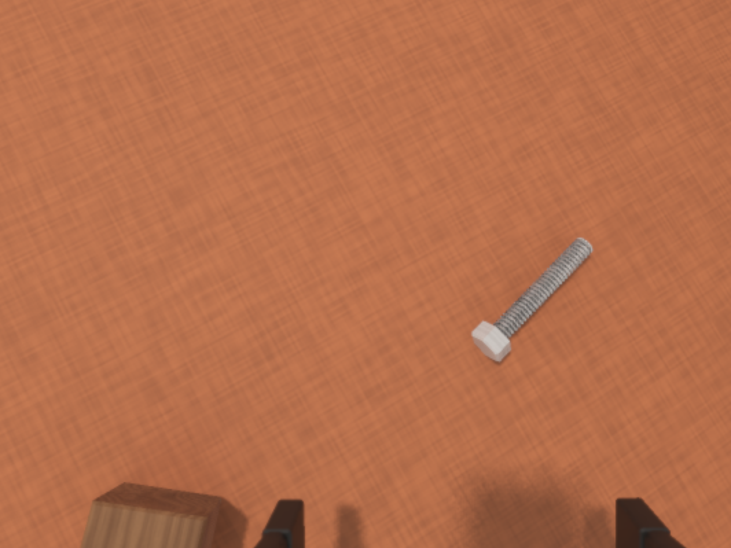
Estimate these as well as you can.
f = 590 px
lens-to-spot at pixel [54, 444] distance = 19.8cm
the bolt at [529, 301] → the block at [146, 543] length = 14.4cm
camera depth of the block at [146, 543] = 16.6cm
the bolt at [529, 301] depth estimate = 21.3cm
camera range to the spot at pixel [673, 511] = 21.4cm
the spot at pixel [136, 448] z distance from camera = 20.0cm
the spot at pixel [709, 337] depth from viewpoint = 22.7cm
